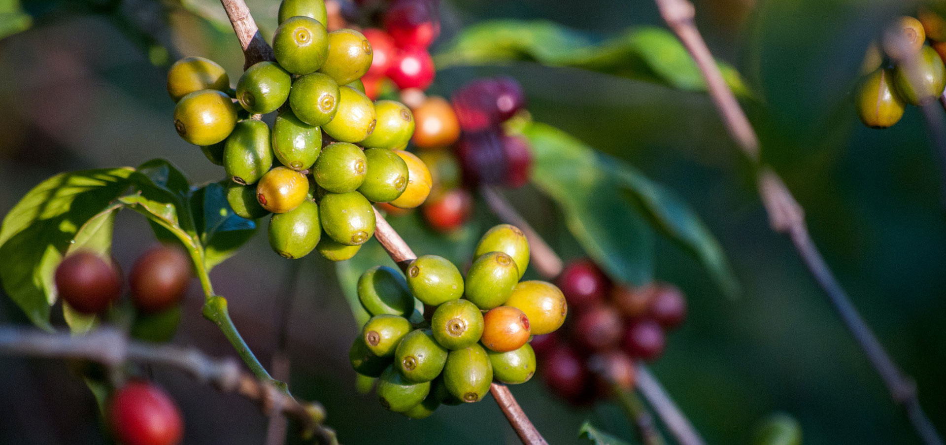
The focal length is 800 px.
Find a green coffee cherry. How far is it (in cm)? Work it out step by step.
Location: (248, 152)
Edge pixels: (241, 184), (254, 119)
Apparent size = √((254 − 241)² + (184 − 119)²) = 66 px
Actual size ≈ 1.5 cm
Depth = focal length × actual size ÷ apparent size = 800 × 1.5 ÷ 66 = 18.2 cm
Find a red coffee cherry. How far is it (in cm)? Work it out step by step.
Location: (88, 282)
Edge pixels: (56, 269), (119, 295)
Apparent size = √((119 − 56)² + (295 − 269)²) = 68 px
Actual size ≈ 1.3 cm
Depth = focal length × actual size ÷ apparent size = 800 × 1.3 ÷ 68 = 15.3 cm
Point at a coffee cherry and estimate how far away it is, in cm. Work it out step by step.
Location: (160, 278)
Edge pixels: (138, 309), (180, 249)
Apparent size = √((180 − 138)² + (309 − 249)²) = 73 px
Actual size ≈ 1.5 cm
Depth = focal length × actual size ÷ apparent size = 800 × 1.5 ÷ 73 = 16.4 cm
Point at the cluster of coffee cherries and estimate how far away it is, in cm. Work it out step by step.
Location: (453, 325)
Edge pixels: (354, 370), (550, 283)
Apparent size = √((550 − 354)² + (370 − 283)²) = 214 px
Actual size ≈ 5.0 cm
Depth = focal length × actual size ÷ apparent size = 800 × 5.0 ÷ 214 = 18.7 cm
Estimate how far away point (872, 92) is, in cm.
18.7
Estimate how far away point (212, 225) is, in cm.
21.7
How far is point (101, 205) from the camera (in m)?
0.213
